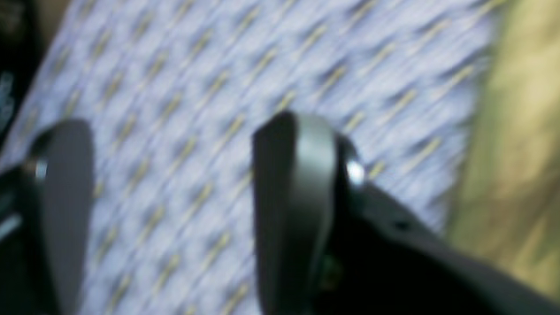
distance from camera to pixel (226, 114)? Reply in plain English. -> By my estimate, pixel (226, 114) is 26.7 centimeters from the camera.
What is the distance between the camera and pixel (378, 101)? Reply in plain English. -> The depth at pixel (378, 101) is 26.8 centimeters.
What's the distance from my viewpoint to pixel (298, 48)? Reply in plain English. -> The range from the camera to pixel (298, 48) is 27.6 centimeters.
